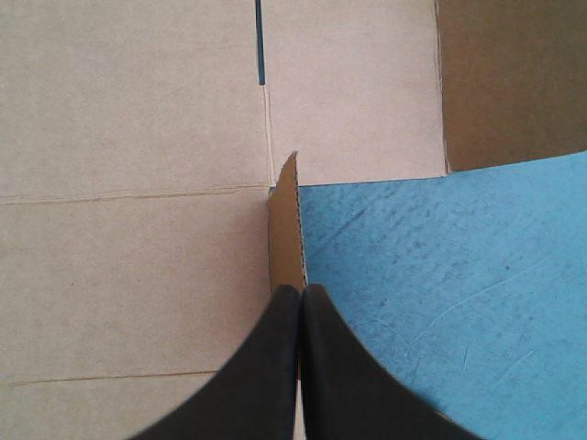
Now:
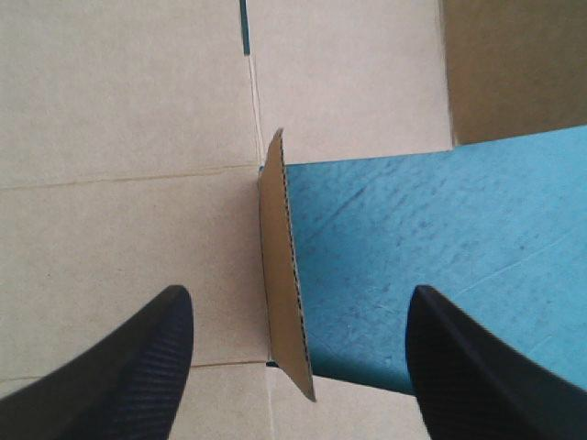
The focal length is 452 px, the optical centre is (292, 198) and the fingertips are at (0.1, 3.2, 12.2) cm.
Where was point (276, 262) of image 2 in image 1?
[286, 271]
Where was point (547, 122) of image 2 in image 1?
[530, 152]
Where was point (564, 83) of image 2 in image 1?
[546, 117]
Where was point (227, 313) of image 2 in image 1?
[236, 322]
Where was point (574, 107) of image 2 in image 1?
[554, 139]
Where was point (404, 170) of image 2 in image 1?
[402, 193]
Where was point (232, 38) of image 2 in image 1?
[249, 69]
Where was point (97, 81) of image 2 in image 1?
[124, 105]
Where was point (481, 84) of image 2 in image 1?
[473, 116]
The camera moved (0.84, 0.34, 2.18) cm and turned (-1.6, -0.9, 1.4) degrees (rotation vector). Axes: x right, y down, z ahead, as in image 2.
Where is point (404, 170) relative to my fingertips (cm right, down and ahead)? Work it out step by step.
In image 1: (402, 193)
Lens distortion: small
With the camera's turn undone = (402, 193) rotated by (1.6, 0.9, -1.4) degrees = (409, 178)
Shift in y = 178 − 170 = 8 px, too small to triangulate
Depth ≈ 24.1 cm
Right of the camera = (x − centre x) × depth / focal length = (404 − 292) × 24.1 / 452 = 6.0 cm
Down from the camera = (y − centre y) × depth / focal length = (170 − 198) × 24.1 / 452 = -1.5 cm
From the fingertips = (right, down, depth) − fingertips = (6.0, -1.5, 24.1) − (0.1, 3.2, 12.2) = (5.9, -4.7, 11.9) cm
Is that point where the fingertips would close? no
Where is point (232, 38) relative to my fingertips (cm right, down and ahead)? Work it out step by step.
In image 1: (249, 69)
Lens distortion: small, but there's too little parallax to triangulate reliably
Depth ≈ 24.2 cm
Right of the camera = (x − centre x) × depth / focal length = (232 − 292) × 24.2 / 452 = -3.2 cm
Down from the camera = (y − centre y) × depth / focal length = (38 − 198) × 24.2 / 452 = -8.6 cm
From the fingertips = (right, down, depth) − fingertips = (-3.2, -8.6, 24.2) − (0.1, 3.2, 12.2) = (-3.3, -11.8, 12.0) cm
Is that point where the fingertips would close? no
